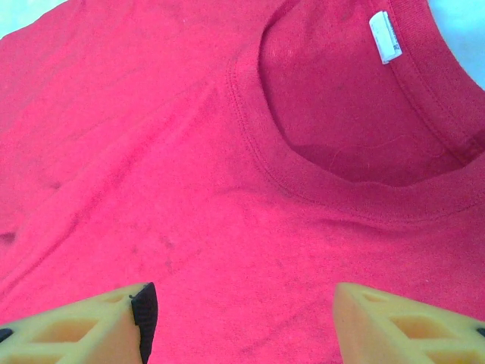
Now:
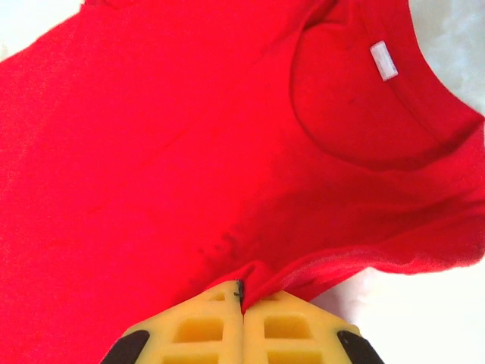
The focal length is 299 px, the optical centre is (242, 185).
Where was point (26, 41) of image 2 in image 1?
[33, 16]
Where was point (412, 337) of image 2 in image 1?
out of view
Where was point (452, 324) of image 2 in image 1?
out of view
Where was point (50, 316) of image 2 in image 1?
out of view
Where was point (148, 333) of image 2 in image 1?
on the gripper
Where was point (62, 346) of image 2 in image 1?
out of view
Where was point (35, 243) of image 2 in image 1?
out of view
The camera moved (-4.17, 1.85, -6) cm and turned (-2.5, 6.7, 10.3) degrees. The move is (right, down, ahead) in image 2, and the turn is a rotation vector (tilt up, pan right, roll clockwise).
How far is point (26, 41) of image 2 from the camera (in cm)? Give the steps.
In image 1: (33, 16)
Lens distortion: small
With the camera's turn undone = (33, 16) rotated by (2.5, -6.7, -10.3) degrees = (-63, 29)
Parallax in x = -63 - 26 = -89 px
Pixels from centre = -63 - 242 = -305 px
Depth = (focal length * move right - pixels from centre * move ahead) / parallax = (299 * (-4.17) - (-305) * (-6)) / (-89) = (-1246.83 - 1830) / (-89) = -3076.83 / (-89) = 34.6 cm
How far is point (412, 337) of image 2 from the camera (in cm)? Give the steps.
In image 1: out of view, so can't triangulate
Depth ≈ 20.8 cm
